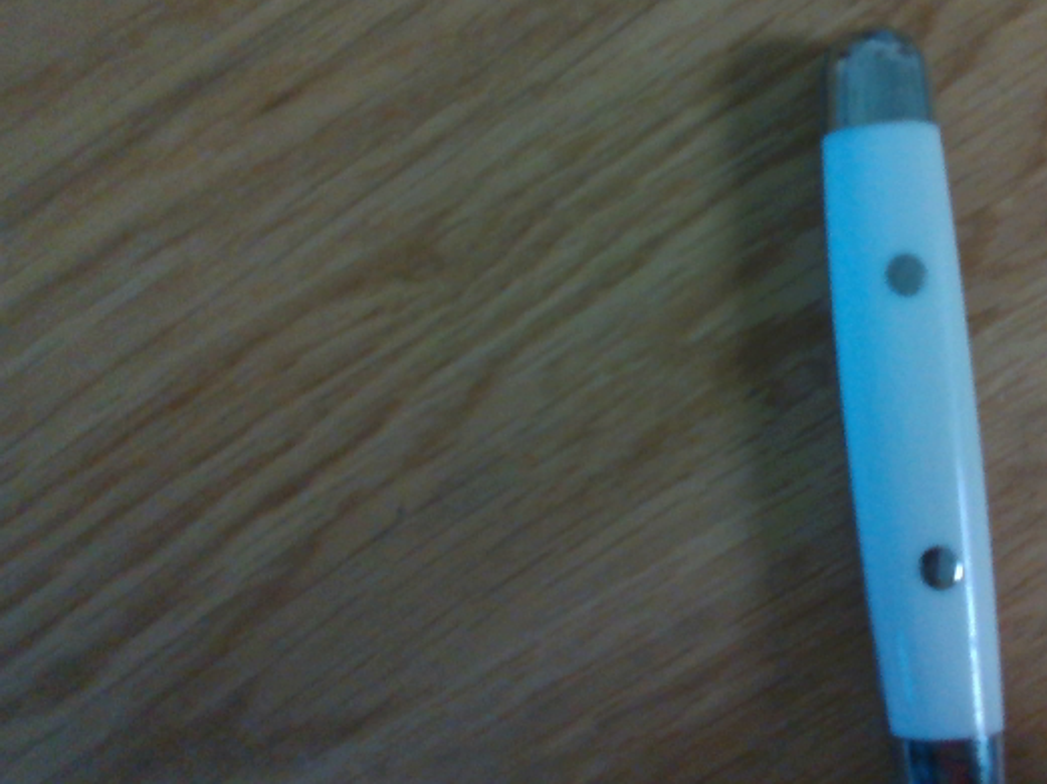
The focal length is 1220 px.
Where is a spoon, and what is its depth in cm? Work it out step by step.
Pixel: (915, 423)
Edges: (843, 418), (975, 402)
Span in the image = √((975 − 843)² + (418 − 402)²) = 133 px
Actual span ≈ 1.5 cm
Depth = focal length × actual span / span in the image = 1220 × 1.5 / 133 = 13.8 cm
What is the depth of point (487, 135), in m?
0.158
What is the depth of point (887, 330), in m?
0.144
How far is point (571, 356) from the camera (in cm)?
15.7
